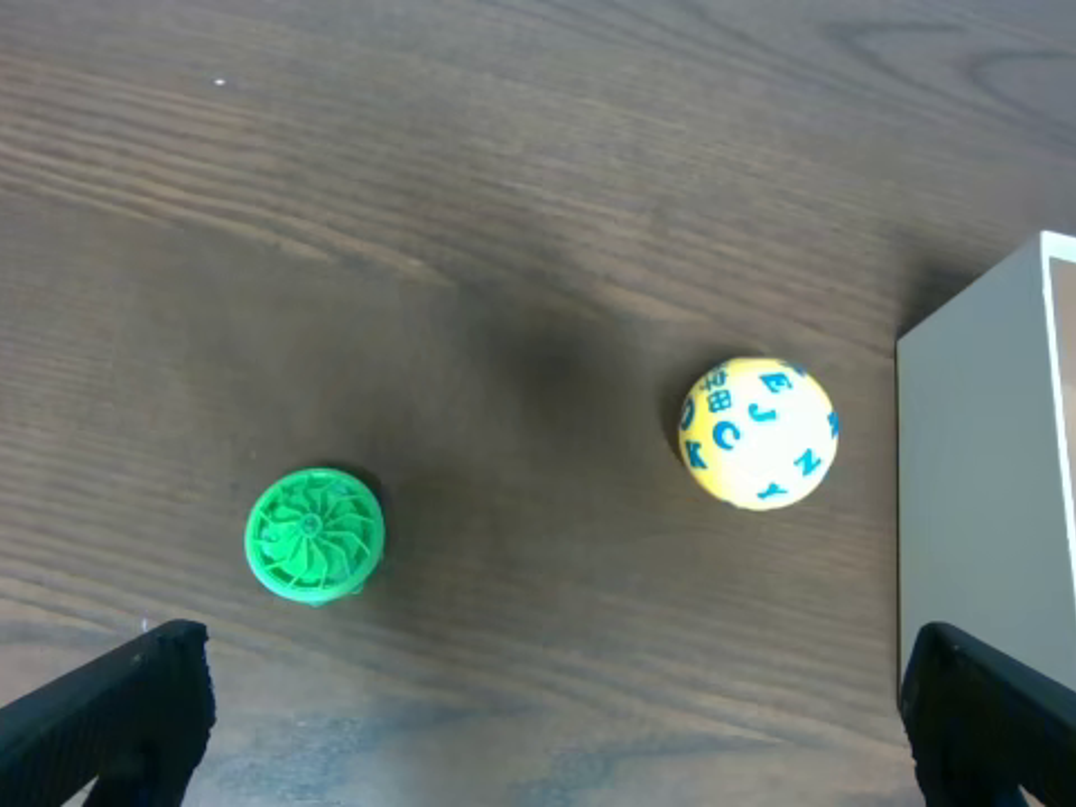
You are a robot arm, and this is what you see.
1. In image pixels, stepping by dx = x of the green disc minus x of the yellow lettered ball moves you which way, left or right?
Left.
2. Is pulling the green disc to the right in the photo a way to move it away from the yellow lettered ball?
No.
